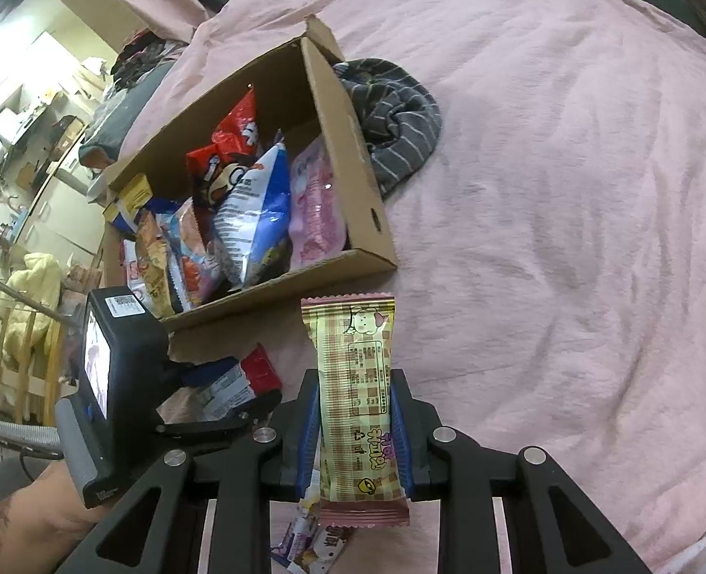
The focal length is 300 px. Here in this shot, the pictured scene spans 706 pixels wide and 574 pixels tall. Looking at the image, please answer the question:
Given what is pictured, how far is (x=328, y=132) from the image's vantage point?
15.2 centimetres

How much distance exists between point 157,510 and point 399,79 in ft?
1.224

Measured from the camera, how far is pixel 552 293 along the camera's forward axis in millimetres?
169

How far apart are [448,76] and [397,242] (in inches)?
9.41

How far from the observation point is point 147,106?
455 millimetres

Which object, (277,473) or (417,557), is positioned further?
(417,557)

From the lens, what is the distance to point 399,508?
0.089 metres

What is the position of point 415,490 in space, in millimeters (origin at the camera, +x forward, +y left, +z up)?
(60, -15, -48)

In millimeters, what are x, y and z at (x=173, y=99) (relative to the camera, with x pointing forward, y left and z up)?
(476, 389, 415)

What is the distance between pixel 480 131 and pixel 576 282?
0.163 metres

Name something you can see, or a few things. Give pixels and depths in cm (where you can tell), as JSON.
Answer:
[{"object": "yellow checked snack bar", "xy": [353, 397], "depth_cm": 10.2}, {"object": "pink blanket", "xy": [562, 220], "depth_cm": 18.0}, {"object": "cardboard box", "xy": [366, 182]}]

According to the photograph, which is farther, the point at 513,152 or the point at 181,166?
the point at 181,166

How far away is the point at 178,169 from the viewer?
282 millimetres

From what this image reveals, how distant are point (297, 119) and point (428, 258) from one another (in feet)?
0.620

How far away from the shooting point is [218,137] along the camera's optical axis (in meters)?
0.185

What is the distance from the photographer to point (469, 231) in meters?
0.211

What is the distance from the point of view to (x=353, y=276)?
21.7 centimetres

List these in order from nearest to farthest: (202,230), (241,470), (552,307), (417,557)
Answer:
(241,470)
(417,557)
(552,307)
(202,230)
